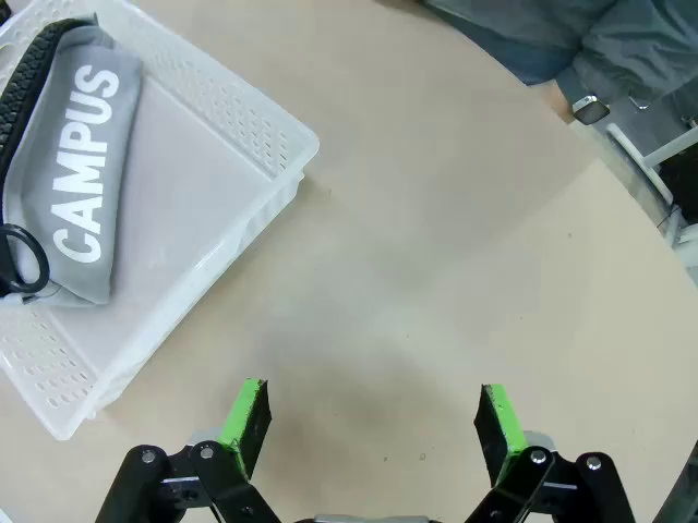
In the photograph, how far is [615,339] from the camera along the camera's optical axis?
0.285 metres

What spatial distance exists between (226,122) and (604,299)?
0.330 meters

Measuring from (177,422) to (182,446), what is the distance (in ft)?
0.055

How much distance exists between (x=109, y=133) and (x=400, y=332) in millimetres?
250

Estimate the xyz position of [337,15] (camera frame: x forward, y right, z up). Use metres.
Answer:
(0.303, -0.011, 0.226)

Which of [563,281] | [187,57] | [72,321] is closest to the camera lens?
[187,57]

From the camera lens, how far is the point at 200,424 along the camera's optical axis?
234 mm

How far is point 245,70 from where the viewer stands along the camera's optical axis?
28.1cm

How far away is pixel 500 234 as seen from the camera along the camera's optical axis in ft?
0.933

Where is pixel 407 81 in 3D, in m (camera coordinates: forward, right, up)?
(0.298, 0.048, 0.155)

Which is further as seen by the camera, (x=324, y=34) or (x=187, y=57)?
(x=324, y=34)

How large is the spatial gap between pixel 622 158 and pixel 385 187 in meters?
1.539

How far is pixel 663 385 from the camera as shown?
0.941 ft

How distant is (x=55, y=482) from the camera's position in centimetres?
20.9

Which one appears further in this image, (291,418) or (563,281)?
(563,281)

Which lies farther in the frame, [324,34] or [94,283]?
[324,34]

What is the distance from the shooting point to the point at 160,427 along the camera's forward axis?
230mm

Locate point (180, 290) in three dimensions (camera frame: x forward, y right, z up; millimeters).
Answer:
(187, -85, -11)

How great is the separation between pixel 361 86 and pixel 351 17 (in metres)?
0.081

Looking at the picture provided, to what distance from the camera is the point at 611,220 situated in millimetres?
305

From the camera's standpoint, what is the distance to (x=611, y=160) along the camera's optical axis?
4.209 feet

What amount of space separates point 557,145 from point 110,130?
366 mm

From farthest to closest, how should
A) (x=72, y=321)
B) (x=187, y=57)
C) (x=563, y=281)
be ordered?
(x=563, y=281)
(x=72, y=321)
(x=187, y=57)
